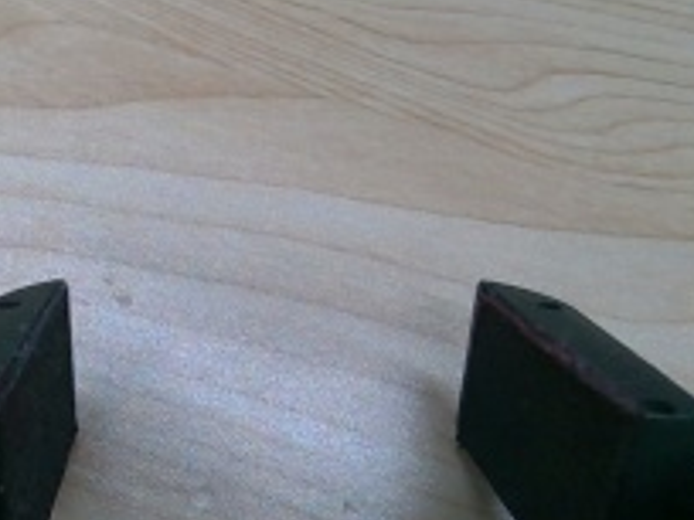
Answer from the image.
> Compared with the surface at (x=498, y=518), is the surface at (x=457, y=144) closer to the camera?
No.
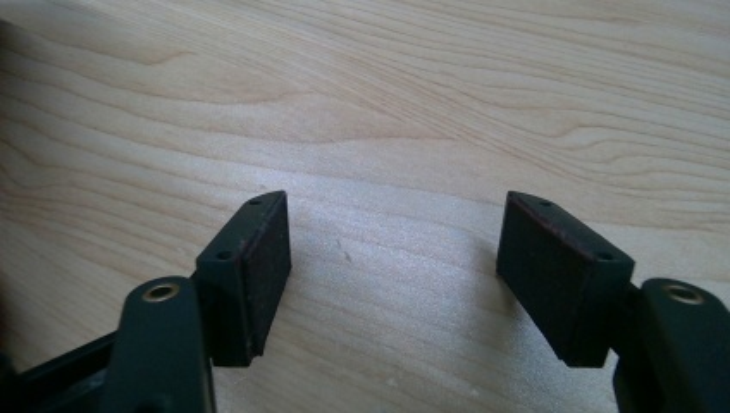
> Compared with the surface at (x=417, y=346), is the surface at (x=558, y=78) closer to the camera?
No.
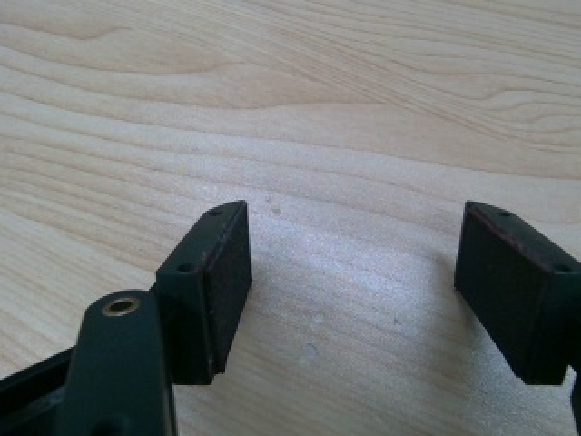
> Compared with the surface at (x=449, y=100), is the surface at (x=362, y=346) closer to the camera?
Yes.
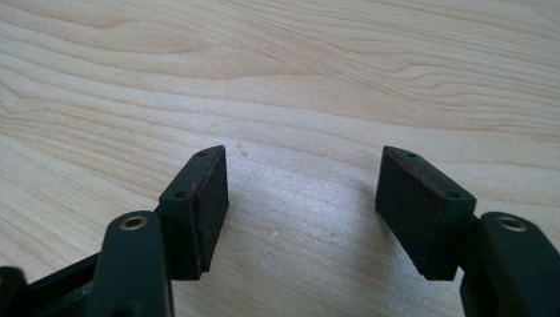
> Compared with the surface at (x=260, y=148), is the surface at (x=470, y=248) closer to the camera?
Yes.
